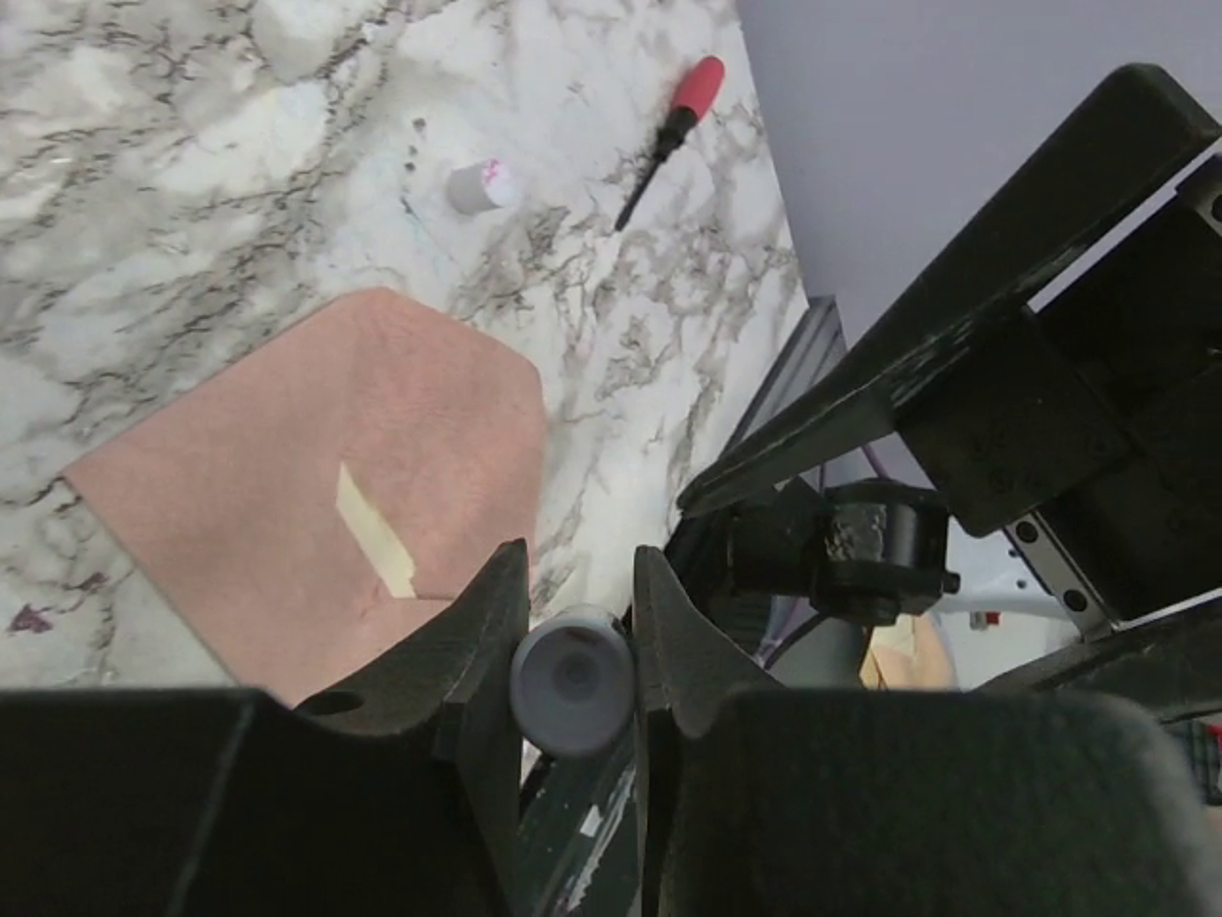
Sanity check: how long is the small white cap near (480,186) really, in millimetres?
30 millimetres
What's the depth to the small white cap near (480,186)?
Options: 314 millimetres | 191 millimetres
314 millimetres
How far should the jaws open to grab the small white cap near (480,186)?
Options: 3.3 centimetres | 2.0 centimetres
2.0 centimetres
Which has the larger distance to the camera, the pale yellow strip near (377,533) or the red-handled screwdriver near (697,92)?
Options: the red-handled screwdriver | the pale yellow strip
the red-handled screwdriver
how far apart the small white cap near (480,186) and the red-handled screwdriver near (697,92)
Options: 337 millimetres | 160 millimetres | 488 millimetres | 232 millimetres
232 millimetres
